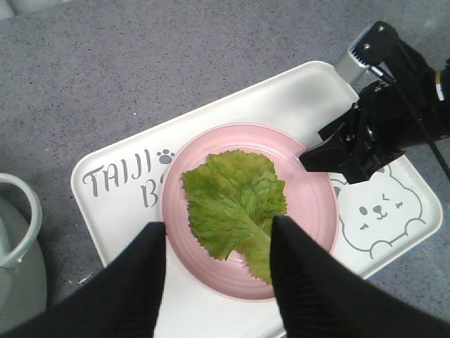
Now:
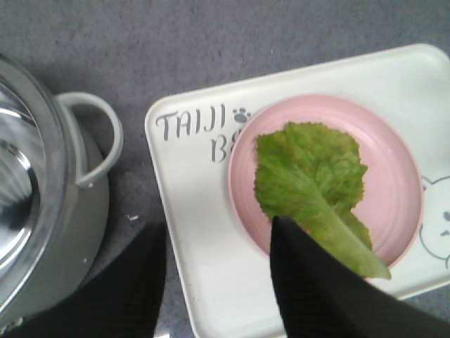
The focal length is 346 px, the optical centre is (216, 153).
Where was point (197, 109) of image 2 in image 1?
[122, 159]
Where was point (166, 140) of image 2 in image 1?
[96, 196]
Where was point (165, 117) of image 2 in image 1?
[91, 173]
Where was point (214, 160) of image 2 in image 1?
[146, 206]
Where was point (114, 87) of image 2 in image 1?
[35, 154]
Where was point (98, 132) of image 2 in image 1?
[25, 202]
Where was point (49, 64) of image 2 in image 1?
out of view
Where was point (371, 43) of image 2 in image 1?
[271, 67]
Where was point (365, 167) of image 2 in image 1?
[283, 182]
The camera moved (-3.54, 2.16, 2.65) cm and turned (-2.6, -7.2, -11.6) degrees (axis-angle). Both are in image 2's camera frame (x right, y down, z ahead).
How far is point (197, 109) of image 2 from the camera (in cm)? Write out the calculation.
In image 1: (122, 159)
Lens distortion: small
Corrected for the turn = (122, 159) rotated by (2.6, 7.2, 11.6) degrees = (169, 129)
Disparity in x = 169 - 197 = -28 px
Pixels from centre = 169 - 216 = -47 px
Depth = (focal length × move right - pixels from centre × move ahead) / disparity = (346 × (-3.54) - (-47) × 2.65) / (-28) = (-1224.84 - (-124.55)) / (-28) = -1100.29 / (-28) = 39.3 cm
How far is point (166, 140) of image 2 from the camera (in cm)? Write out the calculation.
In image 1: (96, 196)
Lens distortion: small
Corrected for the turn = (96, 196) rotated by (2.6, 7.2, 11.6) degrees = (139, 159)
Disparity in x = 139 - 166 = -27 px
Pixels from centre = 139 - 216 = -77 px
Depth = (focal length × move right - pixels from centre × move ahead) / disparity = (346 × (-3.54) - (-77) × 2.65) / (-27) = (-1224.84 - (-204.05)) / (-27) = -1020.79 / (-27) = 37.8 cm
